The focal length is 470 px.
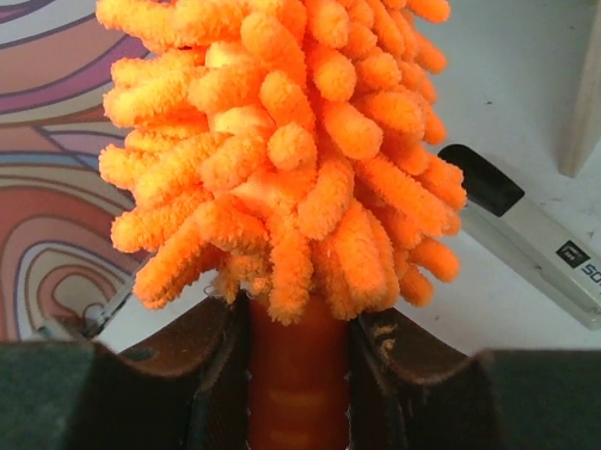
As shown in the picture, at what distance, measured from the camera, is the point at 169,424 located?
2.01 inches

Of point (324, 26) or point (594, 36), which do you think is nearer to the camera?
point (324, 26)

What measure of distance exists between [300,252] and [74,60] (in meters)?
0.370

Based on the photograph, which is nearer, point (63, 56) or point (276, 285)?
point (276, 285)

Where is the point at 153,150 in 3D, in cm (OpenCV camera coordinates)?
(-3.0, -1.5, 9.7)

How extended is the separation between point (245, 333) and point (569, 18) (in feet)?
1.558

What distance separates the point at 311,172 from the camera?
83 mm

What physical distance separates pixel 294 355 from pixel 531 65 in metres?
0.424

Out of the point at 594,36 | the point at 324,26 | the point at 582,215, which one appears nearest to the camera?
the point at 324,26

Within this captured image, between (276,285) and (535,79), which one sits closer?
(276,285)

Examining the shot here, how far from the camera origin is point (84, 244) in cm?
45.1

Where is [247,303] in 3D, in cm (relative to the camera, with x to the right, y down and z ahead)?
(-1.2, 1.8, 10.9)

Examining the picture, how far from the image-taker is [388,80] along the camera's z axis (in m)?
0.090

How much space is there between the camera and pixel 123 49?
0.403 metres

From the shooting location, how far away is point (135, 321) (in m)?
0.421

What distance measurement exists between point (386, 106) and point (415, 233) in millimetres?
26

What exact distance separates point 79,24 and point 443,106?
1.028 feet

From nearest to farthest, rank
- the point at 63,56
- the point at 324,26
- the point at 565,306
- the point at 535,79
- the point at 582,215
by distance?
the point at 324,26 < the point at 565,306 < the point at 582,215 < the point at 63,56 < the point at 535,79

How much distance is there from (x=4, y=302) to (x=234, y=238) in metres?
0.419

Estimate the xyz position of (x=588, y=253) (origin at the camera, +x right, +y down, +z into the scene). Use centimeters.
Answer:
(17.8, 1.8, 28.8)

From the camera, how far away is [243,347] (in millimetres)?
93

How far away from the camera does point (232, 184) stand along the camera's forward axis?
3.16 inches

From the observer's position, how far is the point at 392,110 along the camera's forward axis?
3.47 inches
